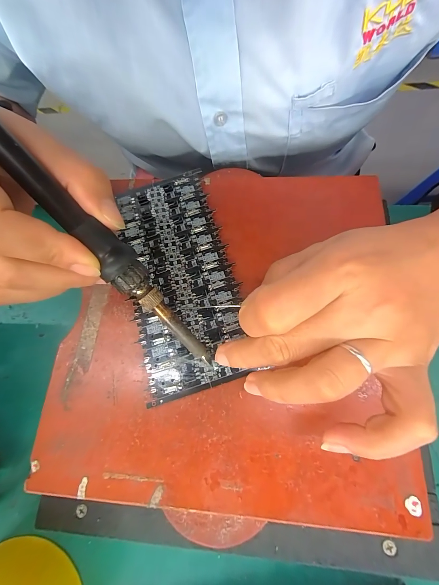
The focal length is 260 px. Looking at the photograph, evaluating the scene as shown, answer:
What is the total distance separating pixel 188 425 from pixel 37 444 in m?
0.097

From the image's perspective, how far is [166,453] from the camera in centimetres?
15.5

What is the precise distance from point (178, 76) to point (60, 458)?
0.267m

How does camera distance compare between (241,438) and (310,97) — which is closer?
(241,438)

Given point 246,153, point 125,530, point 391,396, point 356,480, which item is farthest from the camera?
point 246,153

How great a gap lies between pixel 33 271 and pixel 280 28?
8.06 inches

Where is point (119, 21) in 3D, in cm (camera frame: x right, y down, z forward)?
(-6.3, -17.1, 16.2)

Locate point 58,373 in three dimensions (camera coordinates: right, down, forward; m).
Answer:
(-0.110, 0.056, 0.176)

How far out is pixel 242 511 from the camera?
0.143m

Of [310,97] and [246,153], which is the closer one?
[310,97]

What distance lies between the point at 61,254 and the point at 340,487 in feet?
0.614

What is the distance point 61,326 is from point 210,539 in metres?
0.193

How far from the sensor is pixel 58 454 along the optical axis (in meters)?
0.161

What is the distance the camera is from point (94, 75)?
0.187 meters

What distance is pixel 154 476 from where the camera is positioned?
0.498 ft

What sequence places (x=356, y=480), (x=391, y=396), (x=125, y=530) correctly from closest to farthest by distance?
1. (x=391, y=396)
2. (x=356, y=480)
3. (x=125, y=530)

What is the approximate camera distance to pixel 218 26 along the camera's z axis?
0.165 meters

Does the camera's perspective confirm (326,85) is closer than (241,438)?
No

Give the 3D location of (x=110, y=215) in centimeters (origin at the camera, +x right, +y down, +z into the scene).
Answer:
(-5.5, -3.9, 13.0)

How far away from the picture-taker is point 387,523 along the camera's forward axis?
0.442 feet

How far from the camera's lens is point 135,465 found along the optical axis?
0.507 ft

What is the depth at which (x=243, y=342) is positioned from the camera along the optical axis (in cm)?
13.7

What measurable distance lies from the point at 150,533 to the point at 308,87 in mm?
313
